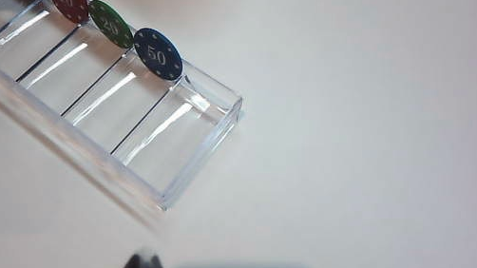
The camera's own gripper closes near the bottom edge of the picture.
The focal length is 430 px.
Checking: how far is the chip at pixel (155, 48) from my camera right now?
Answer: about 26cm
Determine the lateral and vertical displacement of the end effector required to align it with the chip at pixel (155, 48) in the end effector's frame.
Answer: 1cm left, then 4cm down
